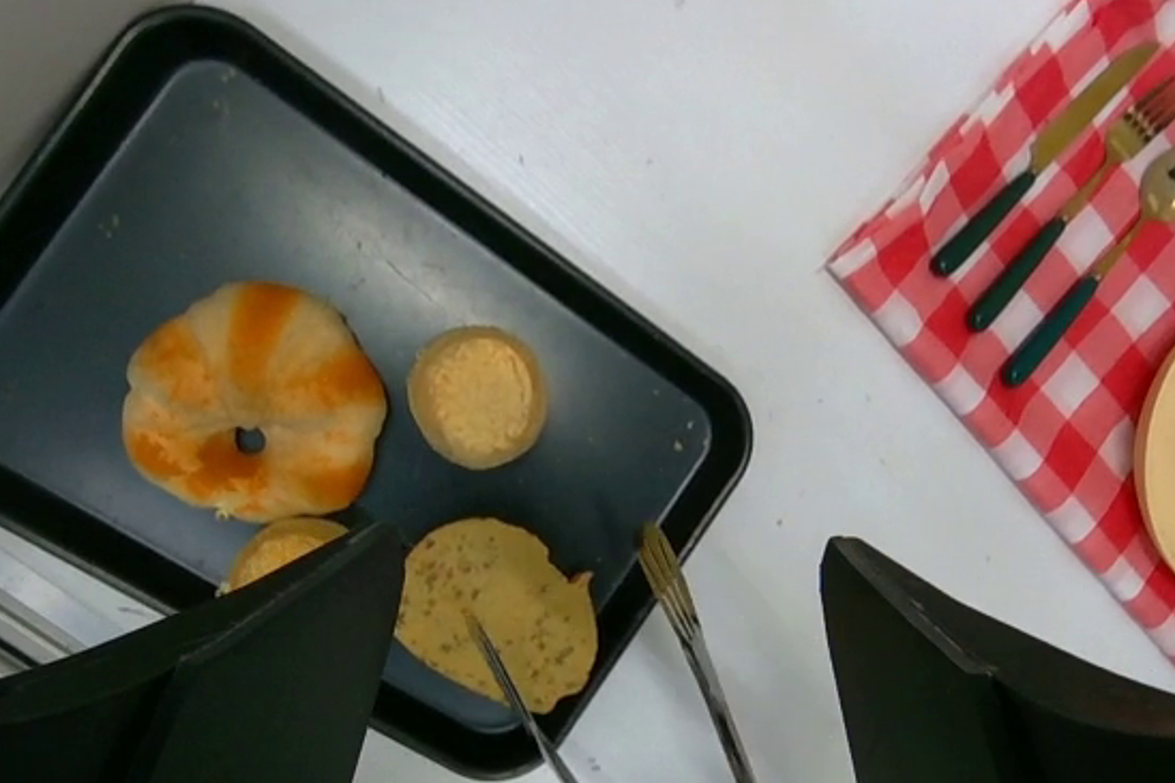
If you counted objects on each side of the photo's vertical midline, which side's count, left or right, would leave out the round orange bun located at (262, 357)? right
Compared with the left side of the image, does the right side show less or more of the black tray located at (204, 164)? less
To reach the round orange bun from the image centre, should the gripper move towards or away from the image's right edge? away from
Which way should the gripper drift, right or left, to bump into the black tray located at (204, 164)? left
